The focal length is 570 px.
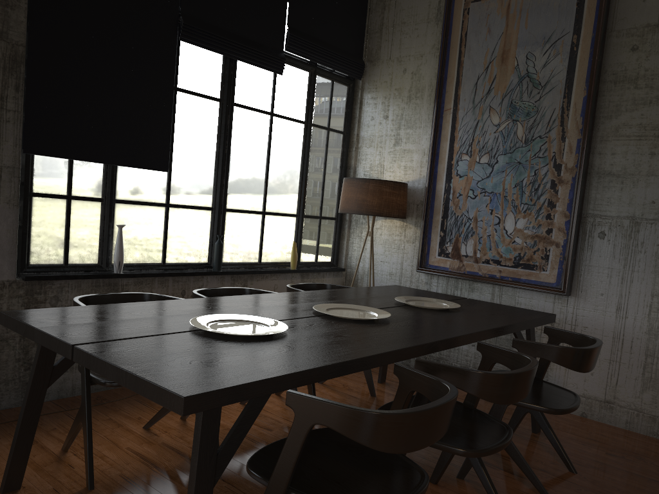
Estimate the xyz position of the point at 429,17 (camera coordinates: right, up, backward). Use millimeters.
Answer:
(1105, 2743, -6297)

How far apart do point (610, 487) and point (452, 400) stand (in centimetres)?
235

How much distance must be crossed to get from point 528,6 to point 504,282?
2688mm

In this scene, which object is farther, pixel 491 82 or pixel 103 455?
pixel 491 82

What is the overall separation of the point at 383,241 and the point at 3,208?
3.99 meters

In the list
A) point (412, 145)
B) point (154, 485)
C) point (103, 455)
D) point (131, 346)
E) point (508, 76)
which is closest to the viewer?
point (131, 346)

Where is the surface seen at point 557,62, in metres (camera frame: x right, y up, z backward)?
(2.14, 1.91, -5.35)

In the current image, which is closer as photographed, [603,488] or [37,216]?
[603,488]

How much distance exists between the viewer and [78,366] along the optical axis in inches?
139

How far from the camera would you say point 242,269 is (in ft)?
19.3

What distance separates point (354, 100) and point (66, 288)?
13.3 ft

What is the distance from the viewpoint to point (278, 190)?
620 cm

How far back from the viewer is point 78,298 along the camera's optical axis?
359cm

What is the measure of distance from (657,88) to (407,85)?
2567 mm

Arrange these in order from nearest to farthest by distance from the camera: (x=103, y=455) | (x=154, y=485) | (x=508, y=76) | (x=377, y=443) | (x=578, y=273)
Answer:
(x=377, y=443) → (x=154, y=485) → (x=103, y=455) → (x=578, y=273) → (x=508, y=76)

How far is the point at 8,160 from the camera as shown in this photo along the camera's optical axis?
4.02 meters

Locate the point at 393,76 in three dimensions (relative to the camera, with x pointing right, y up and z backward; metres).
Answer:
(0.74, 2.19, -6.61)

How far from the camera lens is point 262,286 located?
6.06 metres

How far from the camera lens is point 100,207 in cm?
469

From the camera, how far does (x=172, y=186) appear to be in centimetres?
518

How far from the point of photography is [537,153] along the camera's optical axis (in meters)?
5.49

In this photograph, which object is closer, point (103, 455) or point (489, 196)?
point (103, 455)

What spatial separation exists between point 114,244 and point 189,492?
125 inches
